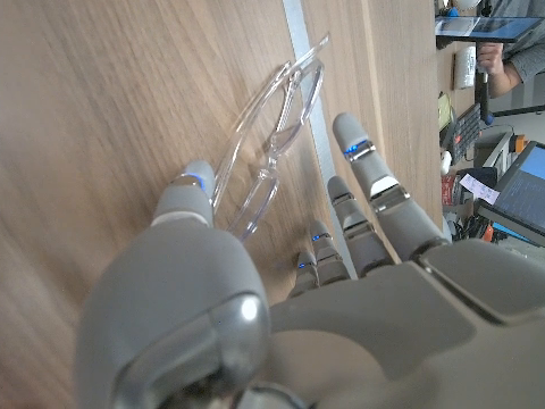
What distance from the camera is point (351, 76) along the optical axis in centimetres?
24.0

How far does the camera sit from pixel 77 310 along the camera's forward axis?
0.393ft

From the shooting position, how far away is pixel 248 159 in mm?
173

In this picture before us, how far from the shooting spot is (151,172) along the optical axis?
0.446ft

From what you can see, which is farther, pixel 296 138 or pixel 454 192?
pixel 454 192

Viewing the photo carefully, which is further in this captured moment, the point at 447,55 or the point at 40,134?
the point at 447,55

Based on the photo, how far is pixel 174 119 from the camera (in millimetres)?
142

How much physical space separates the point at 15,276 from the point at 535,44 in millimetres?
1691

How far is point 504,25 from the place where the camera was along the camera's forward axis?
17.29 inches

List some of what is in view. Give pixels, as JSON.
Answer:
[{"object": "clear glasses", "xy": [273, 142]}]

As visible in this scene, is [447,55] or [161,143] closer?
[161,143]

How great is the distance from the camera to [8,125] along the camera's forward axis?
4.04 inches

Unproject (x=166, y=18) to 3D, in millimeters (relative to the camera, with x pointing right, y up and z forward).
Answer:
(-55, 88, 136)

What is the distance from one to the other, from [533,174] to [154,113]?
3.145ft

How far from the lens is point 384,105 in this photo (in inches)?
11.11

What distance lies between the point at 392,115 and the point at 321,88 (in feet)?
0.413

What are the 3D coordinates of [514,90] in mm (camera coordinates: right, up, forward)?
(1399, 602, 1456)

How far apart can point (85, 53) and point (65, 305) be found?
10.5 centimetres
